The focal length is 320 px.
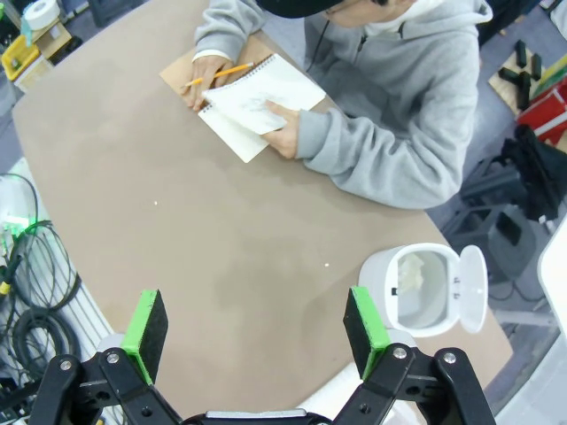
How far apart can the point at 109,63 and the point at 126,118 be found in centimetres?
16.9

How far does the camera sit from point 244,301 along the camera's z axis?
0.535 m

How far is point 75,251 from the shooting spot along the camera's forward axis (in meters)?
0.529

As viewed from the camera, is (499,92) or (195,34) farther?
(499,92)

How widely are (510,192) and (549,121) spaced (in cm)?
65.5

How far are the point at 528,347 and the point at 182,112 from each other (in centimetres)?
210.8

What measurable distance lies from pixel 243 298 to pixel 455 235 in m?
1.172

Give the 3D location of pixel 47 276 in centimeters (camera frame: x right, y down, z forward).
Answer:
(-59.6, 14.4, 65.0)

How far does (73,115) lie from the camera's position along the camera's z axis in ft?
1.876

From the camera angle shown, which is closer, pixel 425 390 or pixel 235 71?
pixel 425 390

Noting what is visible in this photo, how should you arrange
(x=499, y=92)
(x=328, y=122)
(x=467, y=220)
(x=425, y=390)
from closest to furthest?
(x=425, y=390) < (x=328, y=122) < (x=467, y=220) < (x=499, y=92)

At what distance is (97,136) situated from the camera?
0.567 meters

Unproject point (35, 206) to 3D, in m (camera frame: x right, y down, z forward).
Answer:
(-0.642, -0.033, 0.660)

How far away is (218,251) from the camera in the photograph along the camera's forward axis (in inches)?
21.50

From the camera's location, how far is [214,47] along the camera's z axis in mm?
544

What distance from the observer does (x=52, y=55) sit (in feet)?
4.729

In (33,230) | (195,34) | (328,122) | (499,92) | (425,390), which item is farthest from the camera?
(499,92)

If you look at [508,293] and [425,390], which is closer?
[425,390]

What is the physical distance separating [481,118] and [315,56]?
1.433 metres

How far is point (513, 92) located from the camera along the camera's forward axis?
1.679 metres

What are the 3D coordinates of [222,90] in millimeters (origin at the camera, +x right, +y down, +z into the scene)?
(-117, -247, 578)

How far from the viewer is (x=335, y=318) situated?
0.538 meters

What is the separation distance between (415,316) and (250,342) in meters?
0.286
